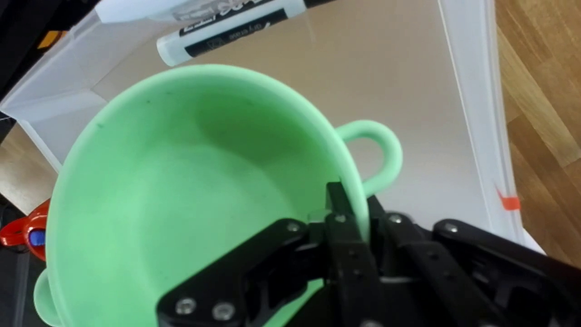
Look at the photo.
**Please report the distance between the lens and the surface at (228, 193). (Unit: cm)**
About 19.4 cm from the camera.

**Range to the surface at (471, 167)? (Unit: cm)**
The camera is 21.7 cm from the surface at (471, 167).

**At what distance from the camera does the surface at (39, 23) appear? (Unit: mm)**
Around 438 mm.

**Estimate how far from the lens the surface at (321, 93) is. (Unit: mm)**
Depth: 213 mm.

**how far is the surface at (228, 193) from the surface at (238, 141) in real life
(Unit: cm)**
Straight line: 3.2 cm.

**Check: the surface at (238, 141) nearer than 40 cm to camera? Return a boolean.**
True

